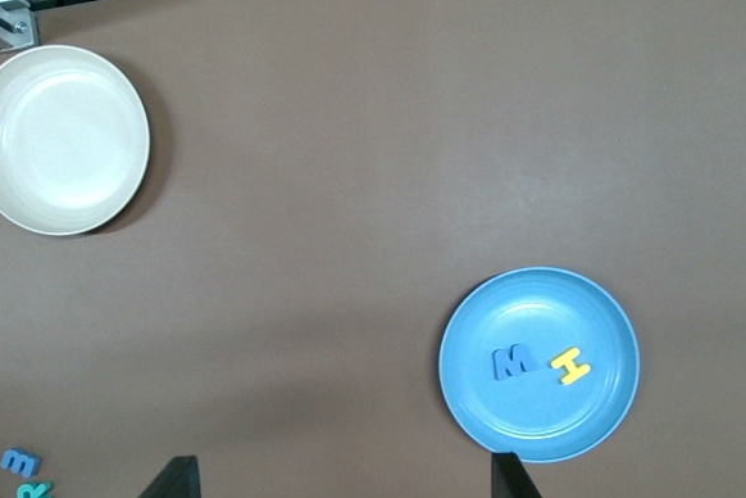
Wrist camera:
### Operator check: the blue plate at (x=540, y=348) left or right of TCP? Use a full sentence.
Horizontally, the blue plate at (x=540, y=348) is offset from the gripper to the right.

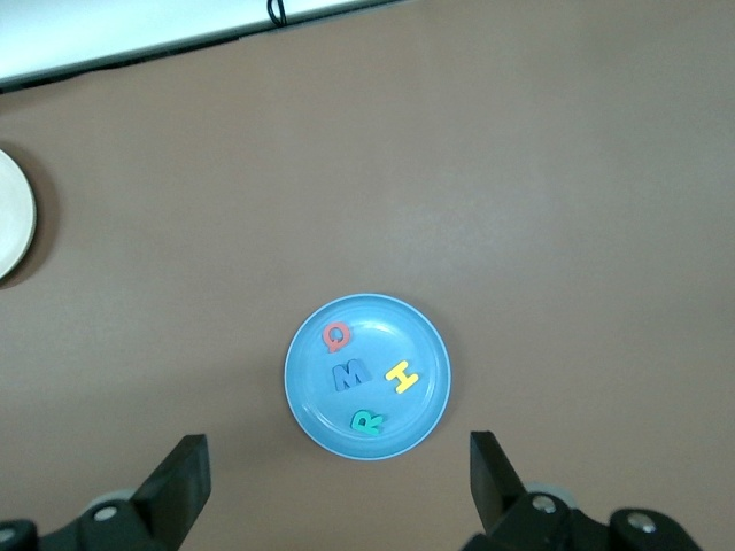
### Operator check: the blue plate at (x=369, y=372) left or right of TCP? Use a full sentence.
Horizontally, the blue plate at (x=369, y=372) is offset from the gripper to the right.

